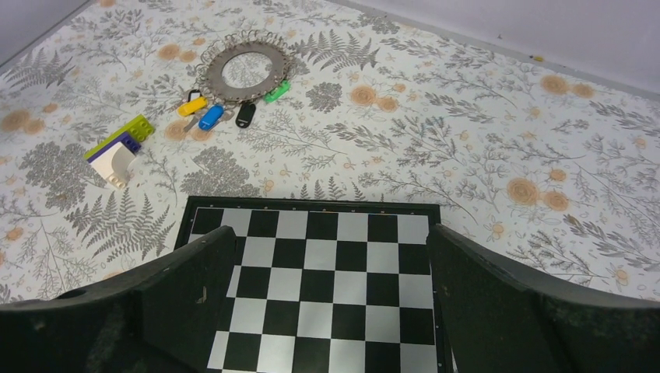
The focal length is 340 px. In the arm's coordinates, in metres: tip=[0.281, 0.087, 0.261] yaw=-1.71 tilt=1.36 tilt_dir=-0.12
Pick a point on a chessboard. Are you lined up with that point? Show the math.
Chessboard: at (331, 308)
Where the gripper would land if it went straight down: (347, 311)
Gap right in the picture ~ -0.018 m
Gap up in the picture ~ 0.003 m
Picture right, in the arm's axes = (cos(yaw), sin(yaw)) = (cos(-1.71), sin(-1.71)) = (-0.139, -0.990)
Picture up, in the arm's axes = (-sin(yaw), cos(yaw)) = (0.990, -0.139)
Move = gap right * picture right + gap up * picture up = -0.018 * (-0.139, -0.990) + 0.003 * (0.990, -0.139) = (0.005, 0.017) m
Goal = tip + move = (0.281, 0.087) + (0.005, 0.017) = (0.286, 0.104) m
Length of the move = sqrt(0.005**2 + 0.017**2) = 0.018 m
Lined up (within 0.02 m)? 0.018 < 0.02, so yes
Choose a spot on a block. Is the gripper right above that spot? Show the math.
Block: at (115, 158)
Where the gripper would land if it went straight down: (347, 311)
Gap right in the picture ~ -0.316 m
Gap up in the picture ~ 0.200 m
Picture right, in the arm's axes = (cos(yaw), sin(yaw)) = (cos(-1.71), sin(-1.71)) = (-0.139, -0.990)
Picture up, in the arm's axes = (-sin(yaw), cos(yaw)) = (0.990, -0.139)
Move = gap right * picture right + gap up * picture up = -0.316 * (-0.139, -0.990) + 0.200 * (0.990, -0.139) = (0.242, 0.285) m
Goal = tip + move = (0.281, 0.087) + (0.242, 0.285) = (0.523, 0.372) m
Length of the move = sqrt(0.242**2 + 0.285**2) = 0.374 m
Lined up (within 0.02 m)? 0.374 >= 0.02, so no
